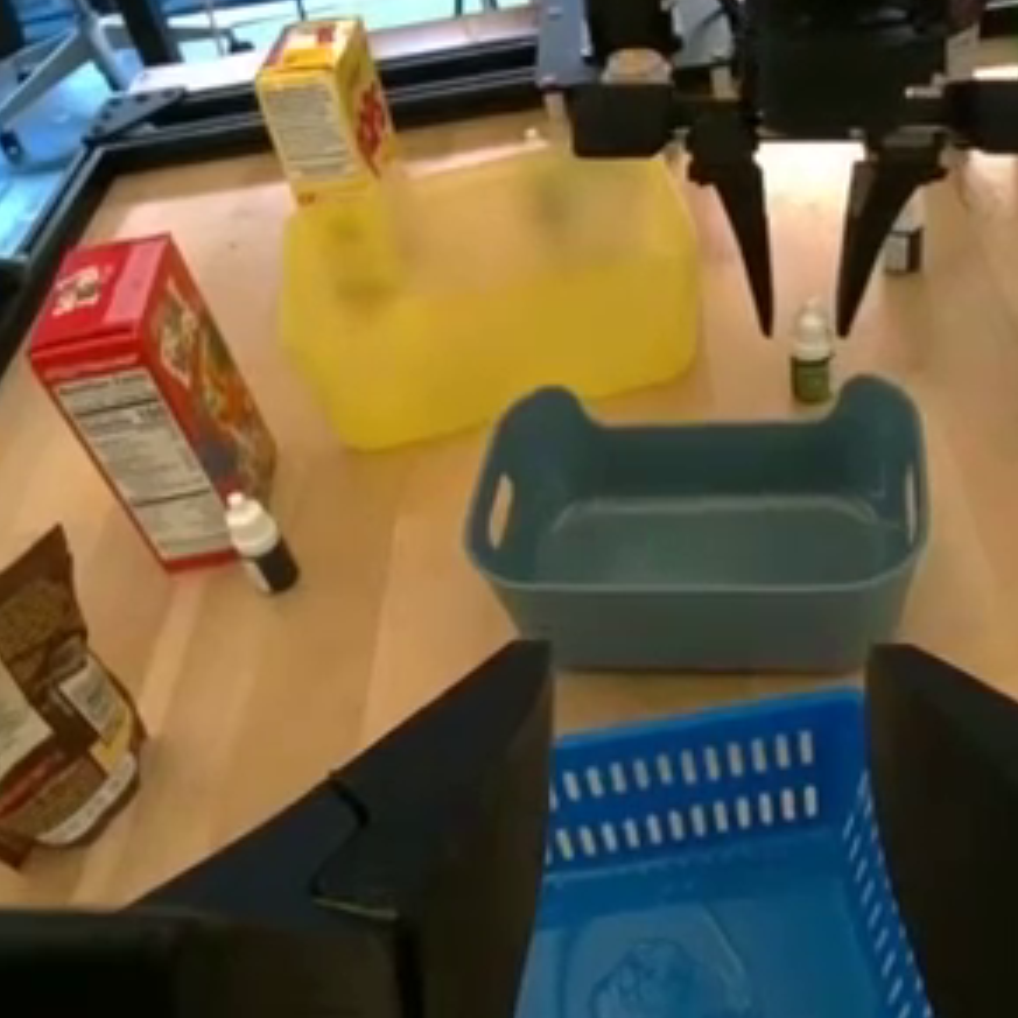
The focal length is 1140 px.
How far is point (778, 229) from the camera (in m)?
0.601
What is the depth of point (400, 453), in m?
0.520
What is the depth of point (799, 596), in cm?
35.6
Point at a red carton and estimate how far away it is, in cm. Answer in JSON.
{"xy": [127, 355], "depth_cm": 40.7}
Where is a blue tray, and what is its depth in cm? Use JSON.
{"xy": [718, 977], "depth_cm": 32.8}
